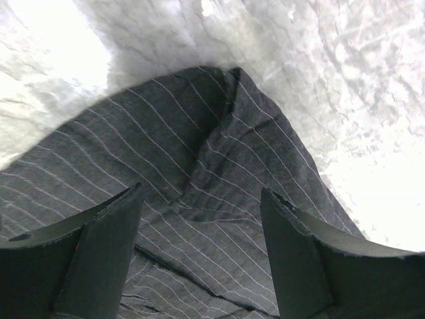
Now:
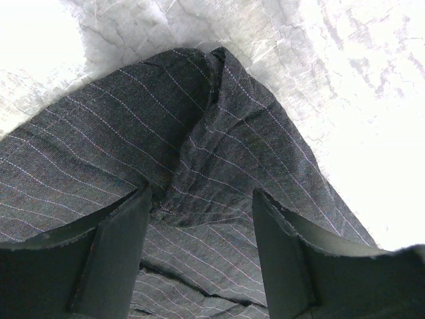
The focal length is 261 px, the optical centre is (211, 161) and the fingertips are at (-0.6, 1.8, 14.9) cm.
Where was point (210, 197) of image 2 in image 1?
[222, 196]
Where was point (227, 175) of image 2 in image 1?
[237, 177]
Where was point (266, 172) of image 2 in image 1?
[272, 176]
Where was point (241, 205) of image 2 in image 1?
[248, 207]
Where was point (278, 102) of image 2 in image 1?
[283, 114]
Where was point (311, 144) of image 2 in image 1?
[313, 153]
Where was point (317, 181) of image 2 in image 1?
[317, 186]
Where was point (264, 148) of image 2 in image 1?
[270, 154]
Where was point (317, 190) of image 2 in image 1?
[317, 194]
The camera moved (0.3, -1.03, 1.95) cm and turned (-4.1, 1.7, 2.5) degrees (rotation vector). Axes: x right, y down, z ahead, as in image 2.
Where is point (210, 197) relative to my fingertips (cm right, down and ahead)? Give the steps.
Same point in image 1: (222, 196)
Lens distortion: small
Corrected for the turn = (222, 196) rotated by (4.1, -1.7, -2.5) degrees = (215, 177)
Parallax in y = 177 - 197 = -20 px
Pixels from centre = 177 - 161 = 16 px
Depth = (focal length * move down - pixels from centre * move ahead) / parallax = (261 * (-1.03) - 16 * 1.95) / (-20) = (-268.83 - 31.2) / (-20) = -300.03 / (-20) = 15.0 cm
Right of the camera = (x - centre x) * depth / focal length = (210 - 211) * 15.0 / 261 = -0.1 cm
Down from the camera = (y - centre y) * depth / focal length = (197 - 161) * 15.0 / 261 = 2.1 cm
Offset = (right, down, depth) - fingertips = (-0.1, 2.1, 15.0) - (-0.6, 1.8, 14.9) = (0.5, 0.3, 0.1) cm
Is that point where the fingertips would close? yes
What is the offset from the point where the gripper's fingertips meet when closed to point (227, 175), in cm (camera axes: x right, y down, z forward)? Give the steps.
Same point in image 1: (237, 177)
Lens distortion: small
Corrected for the turn = (237, 177) rotated by (4.1, -1.7, -2.5) degrees = (229, 157)
Parallax in y = 157 - 175 = -18 px
Pixels from centre = 157 - 161 = -4 px
Depth = (focal length * move down - pixels from centre * move ahead) / parallax = (261 * (-1.03) - (-4) * 1.95) / (-18) = (-268.83 - (-7.8)) / (-18) = -261.03 / (-18) = 14.5 cm
Right of the camera = (x - centre x) * depth / focal length = (227 - 211) * 14.5 / 261 = 0.9 cm
Down from the camera = (y - centre y) * depth / focal length = (175 - 161) * 14.5 / 261 = 0.8 cm
Offset = (right, down, depth) - fingertips = (0.9, 0.8, 14.5) - (-0.6, 1.8, 14.9) = (1.5, -1.0, -0.4) cm
Is that point where the fingertips would close? yes
